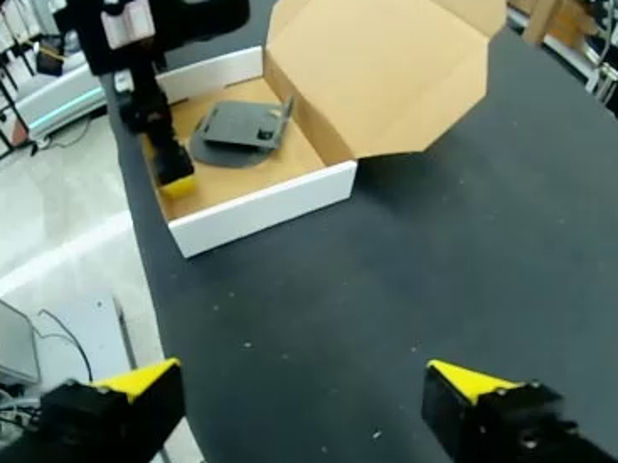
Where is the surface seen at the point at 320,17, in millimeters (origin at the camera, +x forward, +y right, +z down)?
(301, 13, -210)

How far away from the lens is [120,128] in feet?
1.117

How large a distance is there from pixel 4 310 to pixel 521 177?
3.917 feet

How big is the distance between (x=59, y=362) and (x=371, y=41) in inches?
42.58

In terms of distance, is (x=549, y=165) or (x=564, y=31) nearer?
(x=549, y=165)

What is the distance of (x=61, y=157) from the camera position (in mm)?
1354

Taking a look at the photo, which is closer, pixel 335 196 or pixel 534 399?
pixel 534 399

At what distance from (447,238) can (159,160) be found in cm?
22.5

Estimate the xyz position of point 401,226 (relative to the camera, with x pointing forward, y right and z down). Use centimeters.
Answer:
(27.7, 7.4, -0.4)

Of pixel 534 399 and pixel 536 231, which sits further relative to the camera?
pixel 536 231

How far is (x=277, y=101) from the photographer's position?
35.1 cm

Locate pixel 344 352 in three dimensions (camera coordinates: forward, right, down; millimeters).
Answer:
(224, 24, 80)

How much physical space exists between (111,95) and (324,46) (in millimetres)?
278

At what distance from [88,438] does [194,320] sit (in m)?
0.183

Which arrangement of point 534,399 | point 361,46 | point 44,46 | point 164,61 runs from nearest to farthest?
point 534,399
point 164,61
point 361,46
point 44,46

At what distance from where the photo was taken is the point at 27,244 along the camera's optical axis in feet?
3.608

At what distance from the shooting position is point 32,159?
4.456 feet

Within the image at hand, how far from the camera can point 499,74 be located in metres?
0.420

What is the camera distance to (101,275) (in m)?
1.049

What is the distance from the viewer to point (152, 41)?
17.0 cm

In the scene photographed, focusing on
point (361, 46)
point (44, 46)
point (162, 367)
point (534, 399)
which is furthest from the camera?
point (44, 46)

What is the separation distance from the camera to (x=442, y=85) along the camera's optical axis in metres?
0.226

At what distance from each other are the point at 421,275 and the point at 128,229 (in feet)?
3.792
